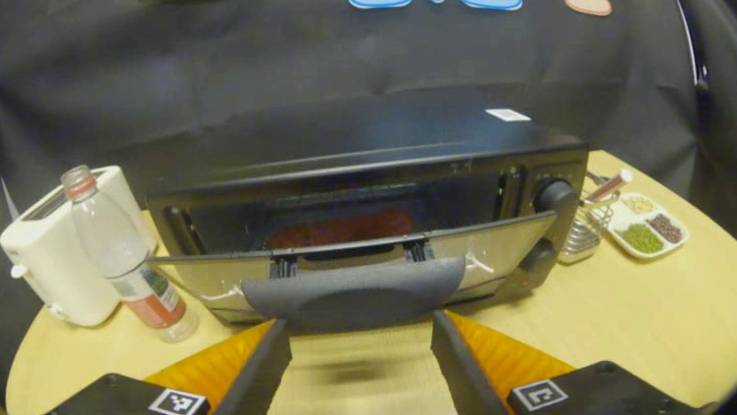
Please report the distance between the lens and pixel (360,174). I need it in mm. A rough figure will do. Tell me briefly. Pixel (360,174) sits about 193 mm away.
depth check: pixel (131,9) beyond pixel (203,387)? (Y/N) Y
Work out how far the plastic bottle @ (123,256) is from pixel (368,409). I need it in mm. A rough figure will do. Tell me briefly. I'd say 258 mm.
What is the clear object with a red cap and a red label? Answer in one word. Bottle
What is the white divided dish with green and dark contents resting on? The divided dish is resting on the yellow tabletop.
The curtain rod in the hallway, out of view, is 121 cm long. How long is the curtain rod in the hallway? The curtain rod in the hallway is 121 cm long.
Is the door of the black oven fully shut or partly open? The oven door is partly open.
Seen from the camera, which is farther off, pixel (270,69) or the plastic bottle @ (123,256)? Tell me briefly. Pixel (270,69) is deeper.
